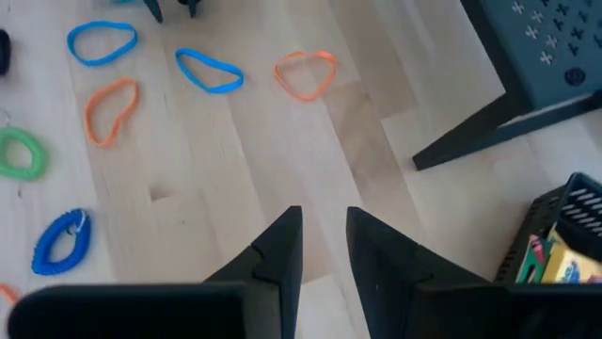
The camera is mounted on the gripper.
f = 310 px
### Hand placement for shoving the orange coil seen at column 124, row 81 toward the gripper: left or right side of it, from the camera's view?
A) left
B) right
A

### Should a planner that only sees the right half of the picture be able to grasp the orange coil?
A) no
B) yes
A

